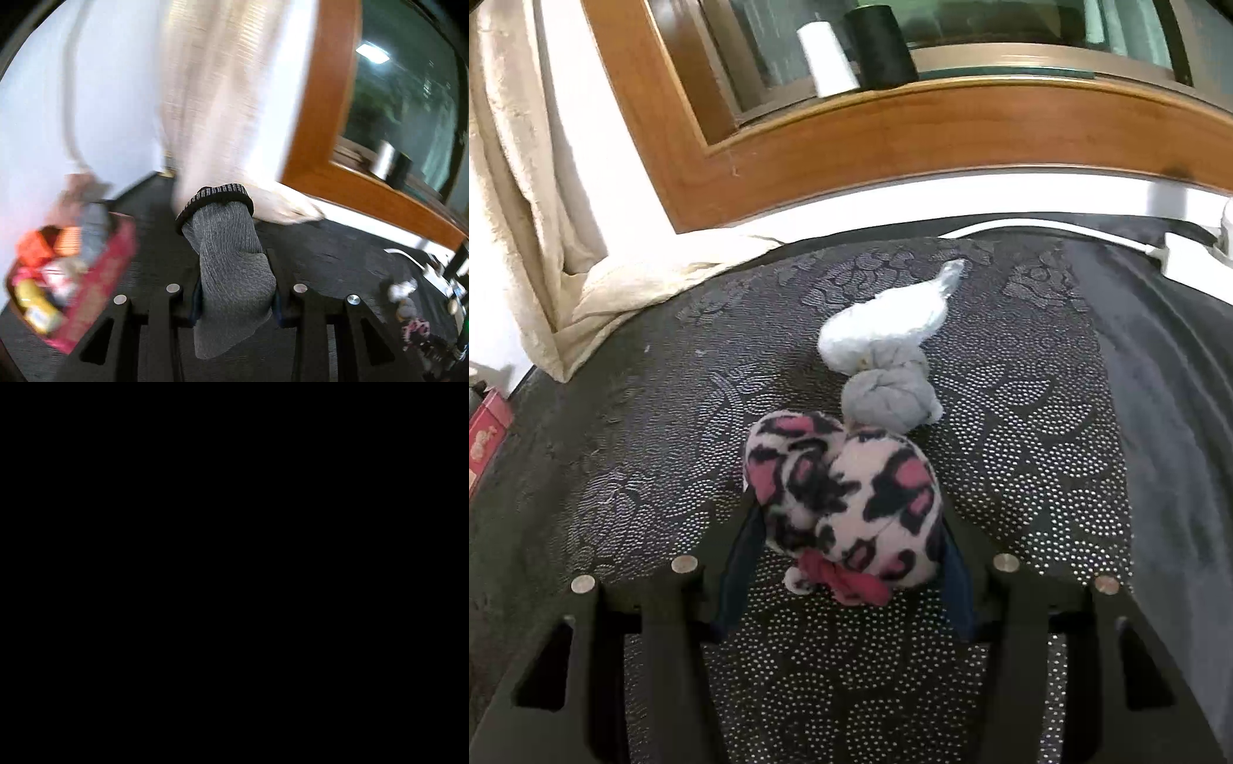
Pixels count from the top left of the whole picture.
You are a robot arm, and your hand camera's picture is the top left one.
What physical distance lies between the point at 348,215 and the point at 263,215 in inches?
11.28

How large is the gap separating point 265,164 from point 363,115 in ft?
1.260

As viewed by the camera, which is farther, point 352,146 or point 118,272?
point 352,146

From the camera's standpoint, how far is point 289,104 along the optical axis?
37.3 cm

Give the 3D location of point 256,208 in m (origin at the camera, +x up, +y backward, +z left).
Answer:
(-0.007, -0.384, -0.041)

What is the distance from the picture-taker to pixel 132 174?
17.43 inches

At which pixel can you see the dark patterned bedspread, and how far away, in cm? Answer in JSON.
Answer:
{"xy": [337, 264], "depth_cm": 32.6}

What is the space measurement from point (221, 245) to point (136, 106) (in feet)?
1.478

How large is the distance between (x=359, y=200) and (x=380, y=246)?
16.2 centimetres

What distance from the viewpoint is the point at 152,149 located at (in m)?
0.496

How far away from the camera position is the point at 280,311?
0.217ft

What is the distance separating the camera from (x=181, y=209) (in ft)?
0.965

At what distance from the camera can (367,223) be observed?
1.488 ft

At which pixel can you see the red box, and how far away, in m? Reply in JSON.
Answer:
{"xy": [97, 282], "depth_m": 0.168}

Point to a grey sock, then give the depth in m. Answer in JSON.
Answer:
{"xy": [231, 264], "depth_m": 0.096}

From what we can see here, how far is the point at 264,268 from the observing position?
9.3 cm

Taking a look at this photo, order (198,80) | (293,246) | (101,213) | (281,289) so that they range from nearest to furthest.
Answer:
(281,289), (101,213), (198,80), (293,246)

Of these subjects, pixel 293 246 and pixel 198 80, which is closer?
pixel 198 80

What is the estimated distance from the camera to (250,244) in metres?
0.106

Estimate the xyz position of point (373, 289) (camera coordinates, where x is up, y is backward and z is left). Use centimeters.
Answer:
(-18.0, -27.1, -29.3)

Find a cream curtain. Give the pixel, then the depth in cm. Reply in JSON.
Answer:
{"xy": [234, 103], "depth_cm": 20.2}
